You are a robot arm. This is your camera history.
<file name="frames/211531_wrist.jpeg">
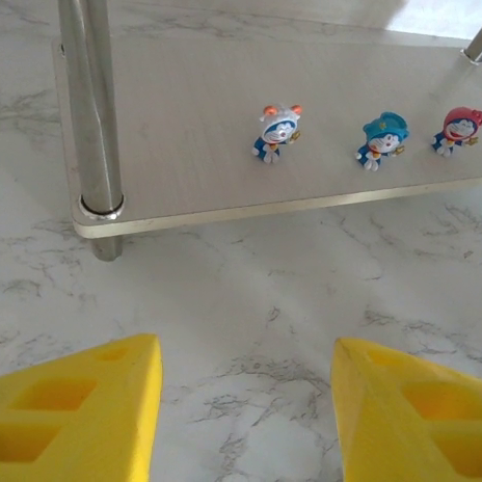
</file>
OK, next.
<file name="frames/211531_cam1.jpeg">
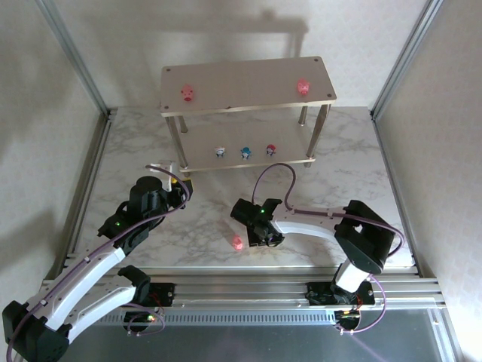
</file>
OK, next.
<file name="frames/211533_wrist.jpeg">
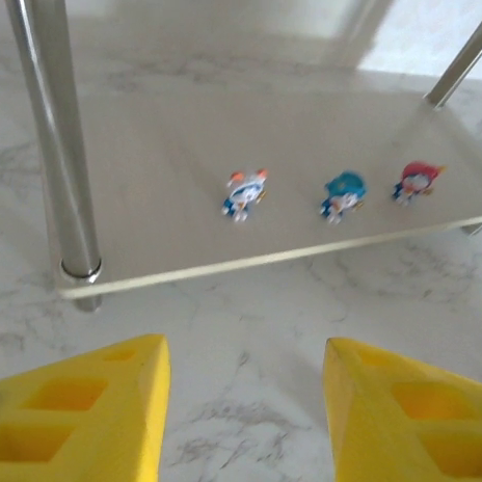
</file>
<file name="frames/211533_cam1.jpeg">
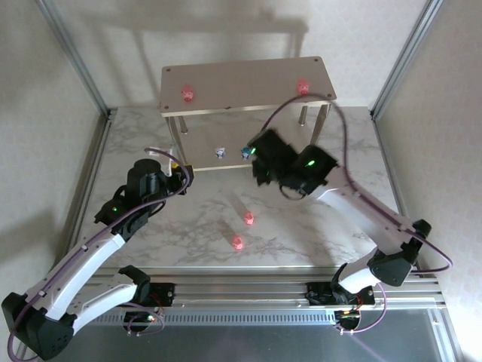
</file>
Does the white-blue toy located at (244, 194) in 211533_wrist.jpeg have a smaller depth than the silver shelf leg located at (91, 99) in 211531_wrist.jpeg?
No
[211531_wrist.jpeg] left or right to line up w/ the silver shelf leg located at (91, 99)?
left
